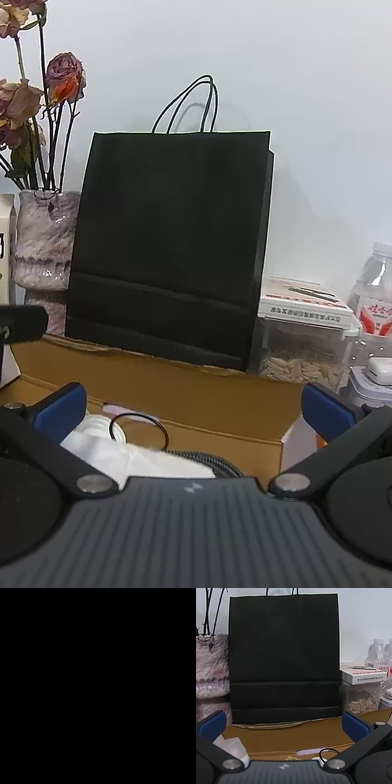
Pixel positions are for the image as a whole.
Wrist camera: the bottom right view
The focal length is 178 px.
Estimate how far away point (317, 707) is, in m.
0.408
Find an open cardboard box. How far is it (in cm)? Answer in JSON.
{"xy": [284, 739], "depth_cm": 28.2}
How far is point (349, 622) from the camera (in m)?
0.491
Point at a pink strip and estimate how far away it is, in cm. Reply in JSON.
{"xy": [308, 752], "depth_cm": 28.8}
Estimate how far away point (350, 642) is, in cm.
50.3
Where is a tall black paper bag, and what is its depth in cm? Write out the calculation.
Position in the image: (284, 655)
Edge pixels: (228, 661), (340, 657)
Size in pixels = sqrt((340 - 228)**2 + (661 - 657)**2) = 112 px
Physical size ~ 25.1 cm
Depth = focal length * physical size / size in pixels = 178 * 25.1 / 112 = 39.9 cm
